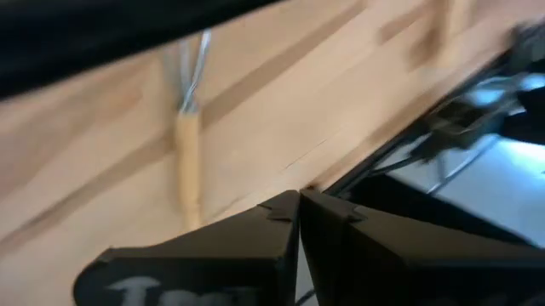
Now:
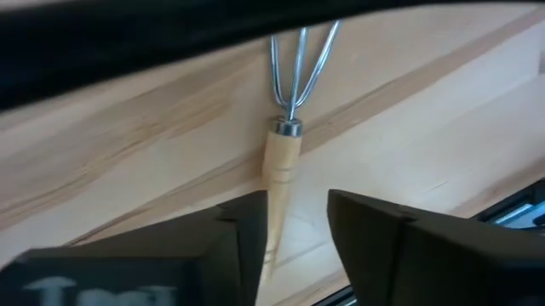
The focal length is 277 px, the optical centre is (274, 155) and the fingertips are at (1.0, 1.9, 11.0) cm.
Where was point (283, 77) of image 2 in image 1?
[178, 72]
